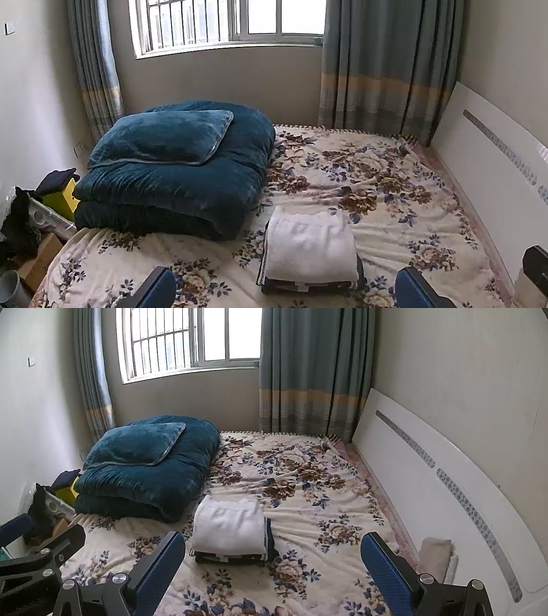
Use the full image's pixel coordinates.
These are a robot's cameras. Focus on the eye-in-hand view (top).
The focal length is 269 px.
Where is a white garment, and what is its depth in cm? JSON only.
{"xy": [311, 249], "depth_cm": 74.5}
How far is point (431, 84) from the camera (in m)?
1.46
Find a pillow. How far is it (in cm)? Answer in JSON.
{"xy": [162, 137], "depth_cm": 103.0}
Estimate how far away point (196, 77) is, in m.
1.71
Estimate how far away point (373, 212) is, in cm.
104.8
